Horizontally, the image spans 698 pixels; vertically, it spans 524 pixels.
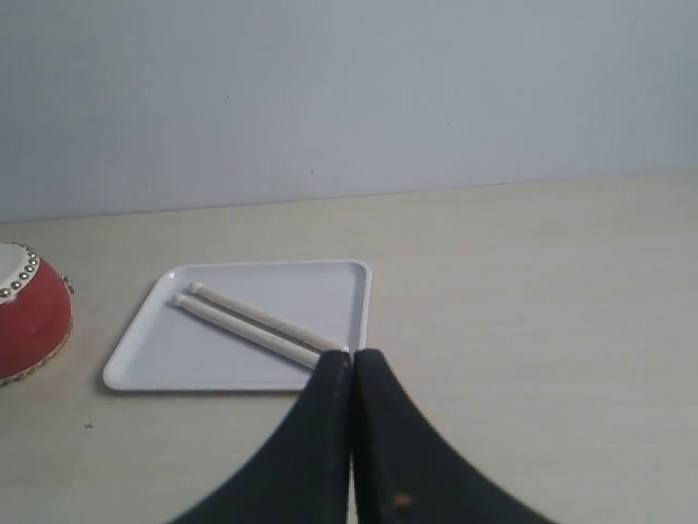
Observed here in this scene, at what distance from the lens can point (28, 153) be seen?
29.27 inches

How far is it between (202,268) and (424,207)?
298 mm

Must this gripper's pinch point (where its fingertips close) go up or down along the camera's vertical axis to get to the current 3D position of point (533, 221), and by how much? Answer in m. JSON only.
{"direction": "up", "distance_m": 0.062}

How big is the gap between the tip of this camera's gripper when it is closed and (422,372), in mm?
390

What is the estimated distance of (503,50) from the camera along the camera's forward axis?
2.054 feet

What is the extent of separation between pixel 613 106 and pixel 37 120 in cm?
73.3

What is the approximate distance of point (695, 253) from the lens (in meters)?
0.581

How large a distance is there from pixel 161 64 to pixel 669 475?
65.3 centimetres

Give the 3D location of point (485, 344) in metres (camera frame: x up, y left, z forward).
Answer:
(-0.096, -0.132, 0.513)

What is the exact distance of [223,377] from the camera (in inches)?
20.47

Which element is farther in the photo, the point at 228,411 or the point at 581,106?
the point at 581,106

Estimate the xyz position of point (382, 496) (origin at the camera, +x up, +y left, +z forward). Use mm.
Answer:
(-31, -4, 67)

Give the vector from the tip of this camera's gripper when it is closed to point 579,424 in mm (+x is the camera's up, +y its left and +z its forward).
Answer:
(-111, -184, 314)

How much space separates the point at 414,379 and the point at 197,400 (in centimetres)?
20.2

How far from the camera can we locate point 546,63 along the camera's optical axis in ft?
2.076

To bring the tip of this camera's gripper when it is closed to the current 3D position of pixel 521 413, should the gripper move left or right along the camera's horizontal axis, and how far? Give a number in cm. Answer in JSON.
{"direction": "right", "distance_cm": 14.3}

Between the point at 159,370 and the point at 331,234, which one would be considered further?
the point at 331,234

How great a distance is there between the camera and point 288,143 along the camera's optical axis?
71.6 centimetres

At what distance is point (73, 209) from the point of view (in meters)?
0.802

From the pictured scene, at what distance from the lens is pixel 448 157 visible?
0.718 m

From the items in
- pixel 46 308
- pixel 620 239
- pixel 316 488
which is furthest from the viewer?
pixel 620 239

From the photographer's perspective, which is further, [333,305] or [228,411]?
[333,305]

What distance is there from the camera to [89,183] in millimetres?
772

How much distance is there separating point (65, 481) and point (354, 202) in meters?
0.465

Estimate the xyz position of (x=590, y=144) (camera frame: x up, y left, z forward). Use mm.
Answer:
(127, -313, 697)

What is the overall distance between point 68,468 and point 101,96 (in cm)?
44.6

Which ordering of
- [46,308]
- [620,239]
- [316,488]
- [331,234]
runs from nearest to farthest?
[316,488] < [46,308] < [620,239] < [331,234]
